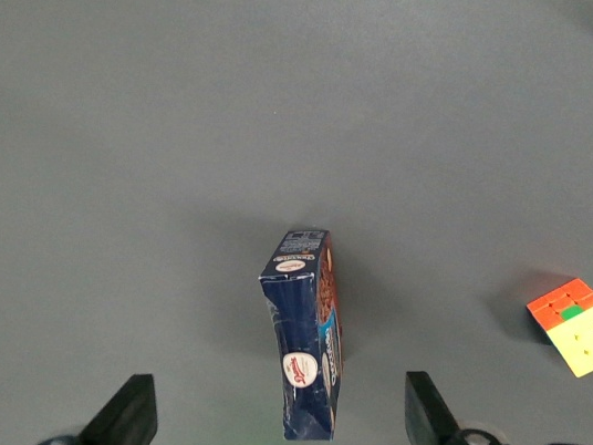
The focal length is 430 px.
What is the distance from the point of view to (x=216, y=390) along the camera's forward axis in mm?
491

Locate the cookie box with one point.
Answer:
(307, 333)

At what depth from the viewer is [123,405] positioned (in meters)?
0.12

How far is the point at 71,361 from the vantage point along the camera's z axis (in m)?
0.50

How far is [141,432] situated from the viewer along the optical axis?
0.14m

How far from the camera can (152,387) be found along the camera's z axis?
0.482 feet

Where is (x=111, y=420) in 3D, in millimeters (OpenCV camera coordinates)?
(-51, 55, 118)

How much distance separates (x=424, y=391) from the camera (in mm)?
127

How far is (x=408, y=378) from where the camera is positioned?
14.0cm

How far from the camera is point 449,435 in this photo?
107 mm
